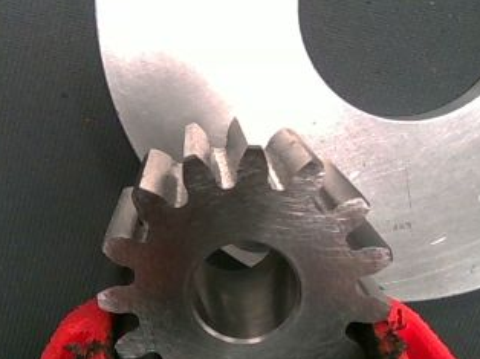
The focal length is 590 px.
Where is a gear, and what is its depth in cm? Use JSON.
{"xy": [248, 287], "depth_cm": 9.3}
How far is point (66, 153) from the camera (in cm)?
13.9
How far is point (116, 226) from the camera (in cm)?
8.2
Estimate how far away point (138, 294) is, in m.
0.081
